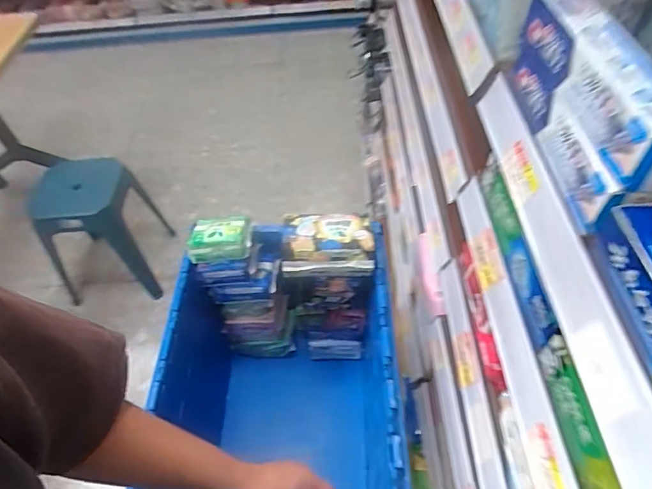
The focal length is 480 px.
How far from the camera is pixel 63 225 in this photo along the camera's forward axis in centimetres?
178.5

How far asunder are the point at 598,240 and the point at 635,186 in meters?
0.04

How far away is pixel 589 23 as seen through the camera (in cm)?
38.3

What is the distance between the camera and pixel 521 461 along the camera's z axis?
1.802 ft

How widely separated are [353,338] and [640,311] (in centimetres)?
92.3

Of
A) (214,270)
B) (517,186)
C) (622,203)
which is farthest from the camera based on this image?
(214,270)

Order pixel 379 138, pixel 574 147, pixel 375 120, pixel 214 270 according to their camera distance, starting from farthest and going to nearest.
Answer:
pixel 375 120
pixel 379 138
pixel 214 270
pixel 574 147

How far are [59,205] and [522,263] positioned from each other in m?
1.83

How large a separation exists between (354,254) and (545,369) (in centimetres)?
53.5

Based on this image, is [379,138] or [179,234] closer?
[379,138]

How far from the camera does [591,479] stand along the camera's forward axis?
0.38m

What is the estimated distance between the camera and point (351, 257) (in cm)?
95.9

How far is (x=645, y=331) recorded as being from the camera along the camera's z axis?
0.30 m

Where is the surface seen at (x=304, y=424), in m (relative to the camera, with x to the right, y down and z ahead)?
(-0.058, 0.497, 1.337)

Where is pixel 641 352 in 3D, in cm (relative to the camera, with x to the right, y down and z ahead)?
(19.8, 6.8, 30.4)

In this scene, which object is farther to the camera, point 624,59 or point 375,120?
point 375,120

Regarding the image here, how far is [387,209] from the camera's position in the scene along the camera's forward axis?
2002 millimetres

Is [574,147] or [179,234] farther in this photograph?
[179,234]

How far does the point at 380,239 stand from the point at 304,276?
0.18 metres

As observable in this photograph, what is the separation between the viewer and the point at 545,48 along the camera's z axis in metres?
0.42

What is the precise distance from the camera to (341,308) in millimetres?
1118

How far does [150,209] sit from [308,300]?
1.39m

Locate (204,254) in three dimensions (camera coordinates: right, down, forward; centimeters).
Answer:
(-25.4, 2.1, 100.9)
